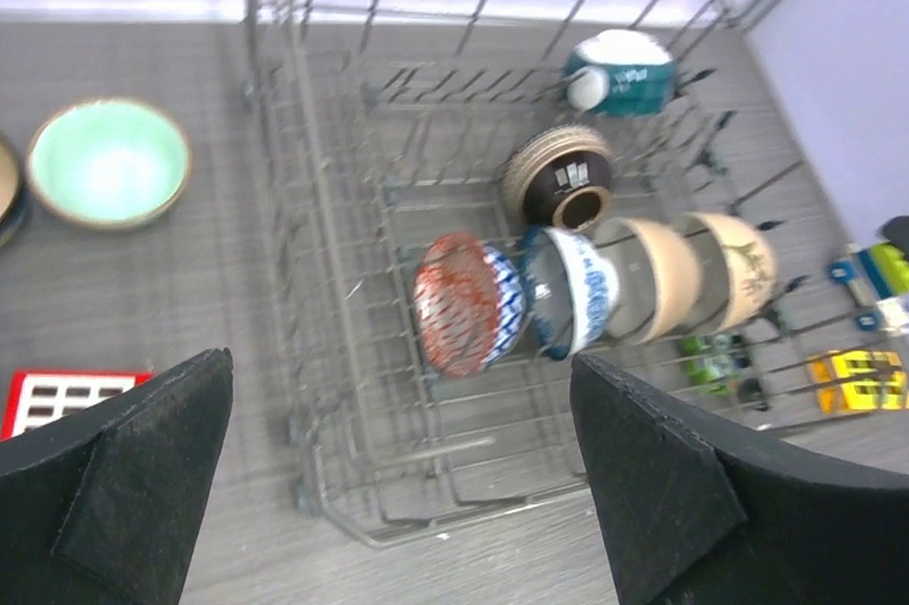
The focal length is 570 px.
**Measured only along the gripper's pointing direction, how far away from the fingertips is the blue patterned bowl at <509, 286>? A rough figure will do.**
approximately 20 centimetres

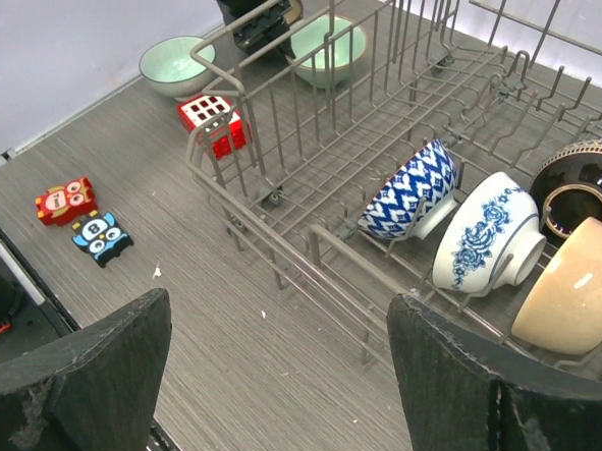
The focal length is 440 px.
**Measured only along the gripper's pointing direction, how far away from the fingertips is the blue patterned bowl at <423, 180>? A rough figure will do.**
approximately 21 centimetres

